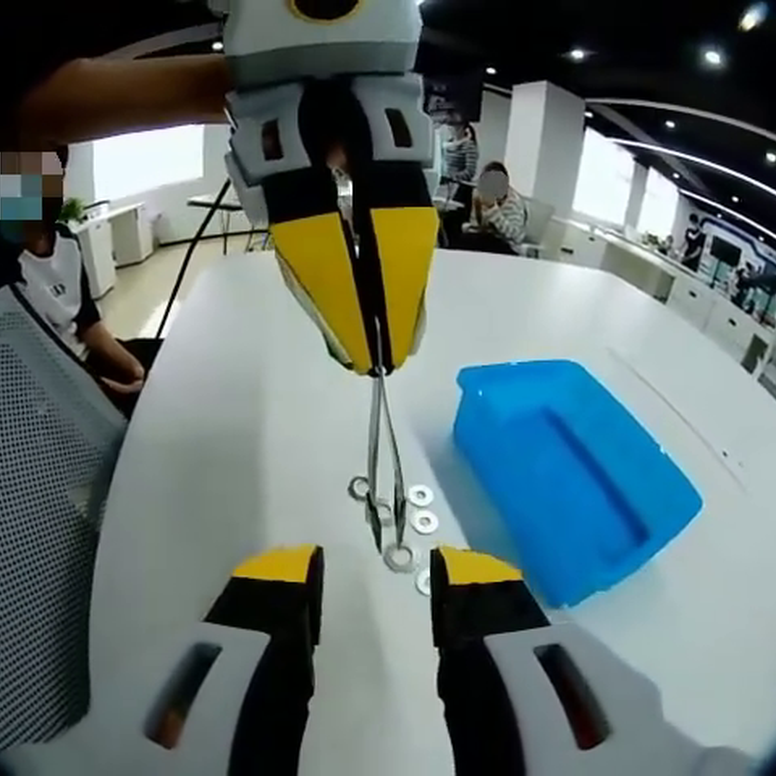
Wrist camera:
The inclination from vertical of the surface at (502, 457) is 2 deg.
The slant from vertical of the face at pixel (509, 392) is 7 deg.
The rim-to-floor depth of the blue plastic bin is 50 mm.
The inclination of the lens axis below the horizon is 37 deg.
